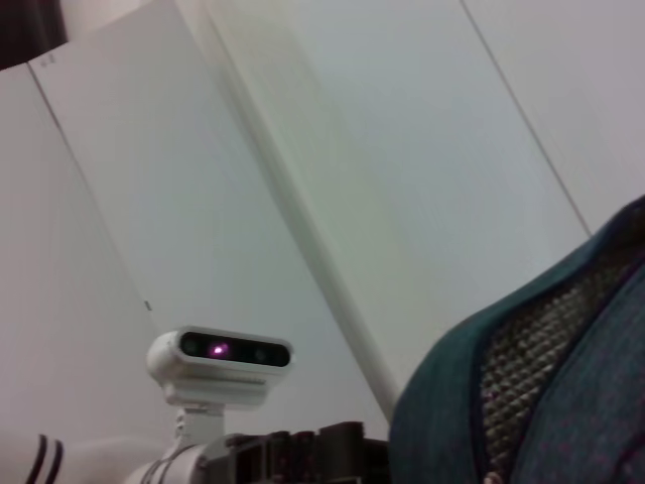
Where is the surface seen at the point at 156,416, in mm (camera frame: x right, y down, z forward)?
(-384, 383, 1365)

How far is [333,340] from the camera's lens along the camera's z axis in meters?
1.383

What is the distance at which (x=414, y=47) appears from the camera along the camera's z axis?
2.502 ft

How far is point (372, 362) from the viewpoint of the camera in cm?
136.7

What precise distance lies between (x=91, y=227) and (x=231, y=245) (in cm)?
31.8

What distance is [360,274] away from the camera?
1231 millimetres

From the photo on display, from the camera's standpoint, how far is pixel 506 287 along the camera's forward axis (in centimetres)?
80.9

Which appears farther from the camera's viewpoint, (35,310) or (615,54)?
(35,310)

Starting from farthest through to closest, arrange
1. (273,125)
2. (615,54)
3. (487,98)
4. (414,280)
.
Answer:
(273,125) → (414,280) → (487,98) → (615,54)

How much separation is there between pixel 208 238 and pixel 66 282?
327mm

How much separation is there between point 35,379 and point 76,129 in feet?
1.870

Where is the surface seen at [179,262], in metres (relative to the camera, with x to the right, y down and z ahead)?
(-0.341, 0.042, 1.394)

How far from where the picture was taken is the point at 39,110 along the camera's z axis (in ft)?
4.700

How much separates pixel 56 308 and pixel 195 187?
0.405 m

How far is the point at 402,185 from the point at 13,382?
38.45 inches

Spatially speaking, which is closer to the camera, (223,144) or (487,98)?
(487,98)

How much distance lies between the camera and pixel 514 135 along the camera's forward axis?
677mm

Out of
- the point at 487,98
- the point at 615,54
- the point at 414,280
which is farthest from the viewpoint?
the point at 414,280

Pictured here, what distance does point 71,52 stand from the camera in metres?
1.461

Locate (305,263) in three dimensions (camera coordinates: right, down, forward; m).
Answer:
(-0.054, 0.044, 1.395)

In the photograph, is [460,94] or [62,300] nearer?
[460,94]

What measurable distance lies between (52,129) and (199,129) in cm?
33.6

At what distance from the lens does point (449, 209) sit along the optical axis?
844 millimetres
